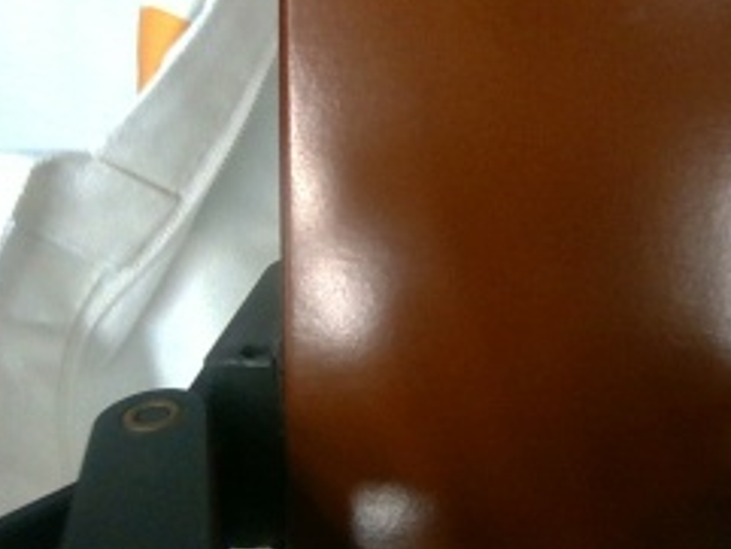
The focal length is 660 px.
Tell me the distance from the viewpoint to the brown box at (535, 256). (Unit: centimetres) It's 6.8 cm away.
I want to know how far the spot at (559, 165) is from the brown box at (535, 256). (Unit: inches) About 0.4 in apart.
